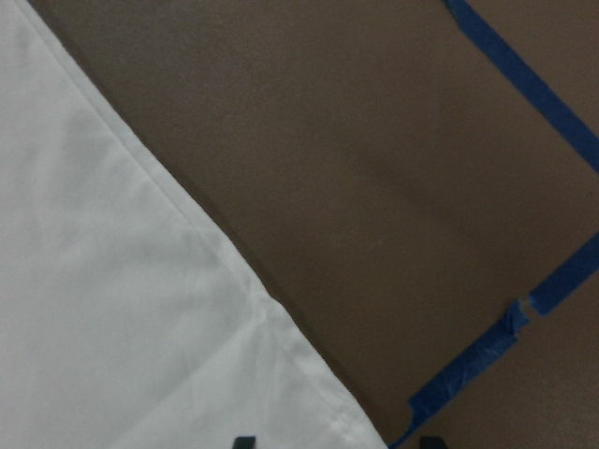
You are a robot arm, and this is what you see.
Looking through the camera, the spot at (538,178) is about 17 centimetres away.
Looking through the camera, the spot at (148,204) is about 17 centimetres away.
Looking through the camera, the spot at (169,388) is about 16 centimetres away.
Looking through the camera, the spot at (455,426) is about 16 centimetres away.
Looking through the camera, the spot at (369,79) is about 18 centimetres away.
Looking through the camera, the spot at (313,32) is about 18 centimetres away.
